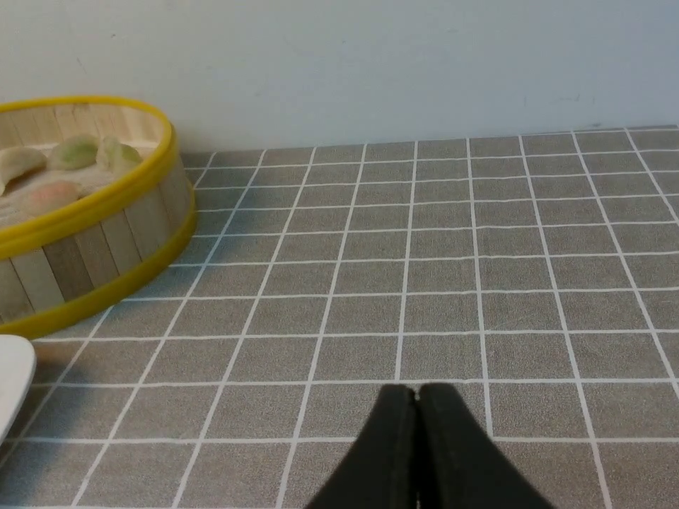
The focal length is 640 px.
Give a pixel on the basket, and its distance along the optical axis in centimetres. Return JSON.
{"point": [71, 262], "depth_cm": 41.2}

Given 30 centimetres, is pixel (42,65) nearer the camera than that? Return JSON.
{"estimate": false}

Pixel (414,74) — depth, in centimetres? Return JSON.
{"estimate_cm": 58.6}

